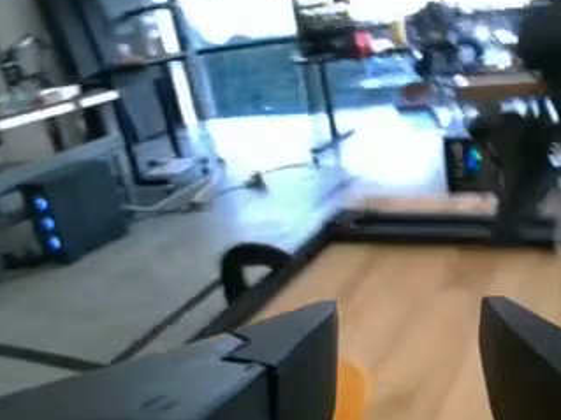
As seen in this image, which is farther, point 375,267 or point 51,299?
point 51,299

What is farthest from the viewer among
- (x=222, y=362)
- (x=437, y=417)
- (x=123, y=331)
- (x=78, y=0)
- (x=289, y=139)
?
(x=289, y=139)

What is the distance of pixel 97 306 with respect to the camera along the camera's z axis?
2817 millimetres

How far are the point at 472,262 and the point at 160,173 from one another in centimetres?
375.3

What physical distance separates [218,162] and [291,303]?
13.307 ft

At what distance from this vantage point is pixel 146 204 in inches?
157.70

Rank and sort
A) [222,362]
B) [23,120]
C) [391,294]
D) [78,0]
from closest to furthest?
[222,362], [391,294], [23,120], [78,0]

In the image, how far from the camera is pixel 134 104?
14.410ft

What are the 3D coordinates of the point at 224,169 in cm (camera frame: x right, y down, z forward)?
(-41.6, -31.0, 453.6)

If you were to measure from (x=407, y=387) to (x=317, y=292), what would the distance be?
0.709 ft

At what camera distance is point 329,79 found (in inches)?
185.50

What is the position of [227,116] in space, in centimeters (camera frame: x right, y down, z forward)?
(-45.7, -84.6, 533.2)

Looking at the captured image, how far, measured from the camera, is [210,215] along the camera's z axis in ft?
12.08

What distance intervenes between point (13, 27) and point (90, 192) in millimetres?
1812

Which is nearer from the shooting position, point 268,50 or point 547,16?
point 547,16

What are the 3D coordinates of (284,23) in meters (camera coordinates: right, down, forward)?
(0.047, -1.546, 4.811)

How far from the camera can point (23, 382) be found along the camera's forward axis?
230.8cm

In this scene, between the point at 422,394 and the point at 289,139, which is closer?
the point at 422,394

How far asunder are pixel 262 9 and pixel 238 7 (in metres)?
0.23

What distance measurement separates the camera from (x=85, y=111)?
4063mm

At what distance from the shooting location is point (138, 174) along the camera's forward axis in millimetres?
4275

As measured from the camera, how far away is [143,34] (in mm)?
4595

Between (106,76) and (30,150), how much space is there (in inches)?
30.47
